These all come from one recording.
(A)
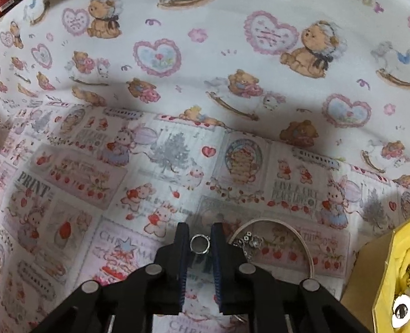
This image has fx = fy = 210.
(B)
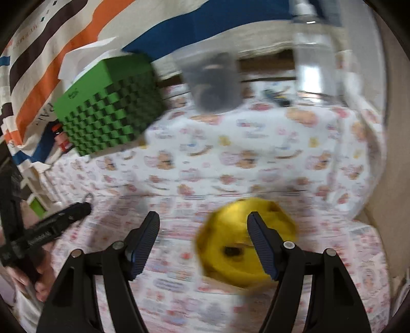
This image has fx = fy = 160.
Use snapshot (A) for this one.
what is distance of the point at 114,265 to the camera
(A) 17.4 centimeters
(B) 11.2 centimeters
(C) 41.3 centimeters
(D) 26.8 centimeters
(B) 11.2 centimeters
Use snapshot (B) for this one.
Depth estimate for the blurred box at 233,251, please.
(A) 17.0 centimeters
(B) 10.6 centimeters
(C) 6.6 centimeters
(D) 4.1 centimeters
(A) 17.0 centimeters
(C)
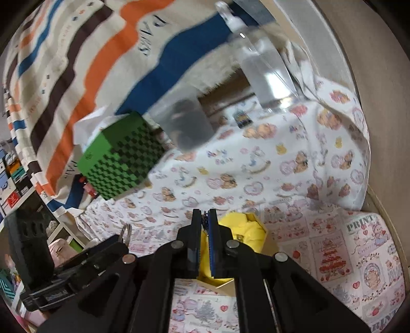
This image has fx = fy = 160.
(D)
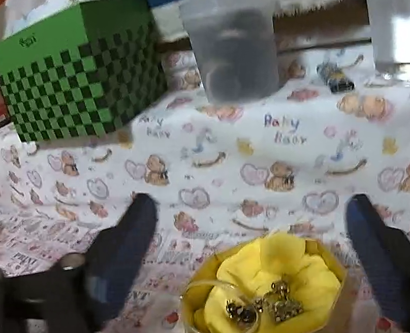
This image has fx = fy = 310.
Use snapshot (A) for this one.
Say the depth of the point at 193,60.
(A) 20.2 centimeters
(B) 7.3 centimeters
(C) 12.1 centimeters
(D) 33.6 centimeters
(C) 12.1 centimeters
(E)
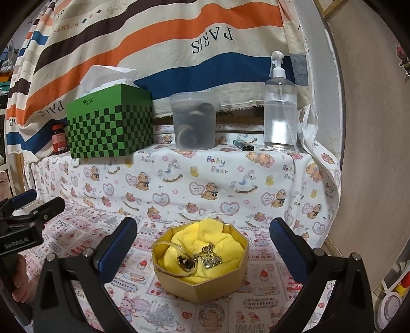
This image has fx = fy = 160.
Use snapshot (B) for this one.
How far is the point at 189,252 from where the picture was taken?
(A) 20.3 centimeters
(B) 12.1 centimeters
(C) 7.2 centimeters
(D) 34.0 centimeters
(A) 20.3 centimeters
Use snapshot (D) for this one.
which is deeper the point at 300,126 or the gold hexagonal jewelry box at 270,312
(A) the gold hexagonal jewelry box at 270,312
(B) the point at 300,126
(B) the point at 300,126
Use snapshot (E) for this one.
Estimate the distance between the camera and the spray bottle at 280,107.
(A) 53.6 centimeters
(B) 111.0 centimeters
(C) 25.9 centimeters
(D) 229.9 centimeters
(C) 25.9 centimeters
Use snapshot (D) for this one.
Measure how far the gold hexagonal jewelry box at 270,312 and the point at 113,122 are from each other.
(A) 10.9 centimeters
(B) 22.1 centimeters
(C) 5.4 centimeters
(B) 22.1 centimeters
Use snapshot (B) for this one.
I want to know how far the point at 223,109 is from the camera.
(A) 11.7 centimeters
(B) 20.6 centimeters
(B) 20.6 centimeters
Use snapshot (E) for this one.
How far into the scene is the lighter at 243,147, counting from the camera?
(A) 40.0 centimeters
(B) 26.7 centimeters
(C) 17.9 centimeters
(B) 26.7 centimeters
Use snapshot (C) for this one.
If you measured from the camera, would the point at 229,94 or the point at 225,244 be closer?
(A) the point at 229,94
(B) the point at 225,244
(B) the point at 225,244
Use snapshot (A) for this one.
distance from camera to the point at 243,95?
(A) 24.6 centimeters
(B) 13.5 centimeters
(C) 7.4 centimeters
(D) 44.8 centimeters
(B) 13.5 centimeters
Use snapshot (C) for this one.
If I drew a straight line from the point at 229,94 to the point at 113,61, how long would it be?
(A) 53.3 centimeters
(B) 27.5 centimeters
(B) 27.5 centimeters
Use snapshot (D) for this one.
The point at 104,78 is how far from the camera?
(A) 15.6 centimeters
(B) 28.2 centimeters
(B) 28.2 centimeters
